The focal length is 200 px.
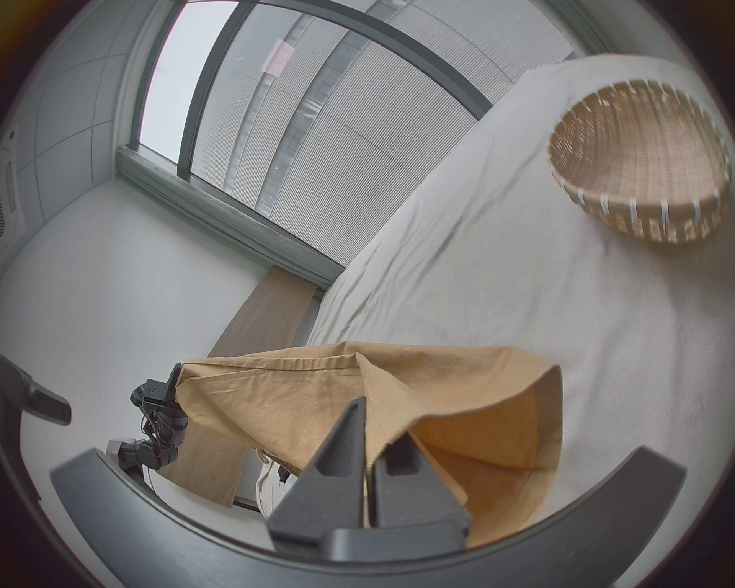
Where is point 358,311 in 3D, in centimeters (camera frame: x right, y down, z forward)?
(-3.1, 6.0, 72.5)

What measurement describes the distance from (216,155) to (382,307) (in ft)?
5.521

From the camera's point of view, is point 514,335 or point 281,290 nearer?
point 514,335

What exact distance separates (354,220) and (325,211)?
0.686ft

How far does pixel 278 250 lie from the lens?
135.4 cm

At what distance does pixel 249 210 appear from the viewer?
134.7cm

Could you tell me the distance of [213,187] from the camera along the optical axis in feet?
4.060

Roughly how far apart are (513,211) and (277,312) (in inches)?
52.13

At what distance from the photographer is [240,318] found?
3.568 feet

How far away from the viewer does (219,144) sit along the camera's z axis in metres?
1.016

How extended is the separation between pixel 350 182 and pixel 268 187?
0.610 meters

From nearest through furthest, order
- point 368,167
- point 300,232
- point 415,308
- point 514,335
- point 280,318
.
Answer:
point 514,335 → point 415,308 → point 368,167 → point 280,318 → point 300,232

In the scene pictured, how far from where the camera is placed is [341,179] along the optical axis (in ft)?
3.797

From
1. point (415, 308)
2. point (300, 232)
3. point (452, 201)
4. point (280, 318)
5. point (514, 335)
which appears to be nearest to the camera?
point (514, 335)

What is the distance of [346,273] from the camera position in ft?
4.341

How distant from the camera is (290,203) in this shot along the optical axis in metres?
1.295

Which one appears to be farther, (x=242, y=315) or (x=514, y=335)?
(x=242, y=315)

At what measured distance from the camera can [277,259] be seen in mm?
1410

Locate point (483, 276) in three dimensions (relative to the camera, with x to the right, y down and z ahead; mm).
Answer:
(198, -31, 305)

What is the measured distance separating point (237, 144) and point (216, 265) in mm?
881

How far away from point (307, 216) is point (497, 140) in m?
1.233

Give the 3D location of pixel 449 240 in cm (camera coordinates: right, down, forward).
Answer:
(19.9, -13.0, 44.5)

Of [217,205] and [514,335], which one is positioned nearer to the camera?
[514,335]
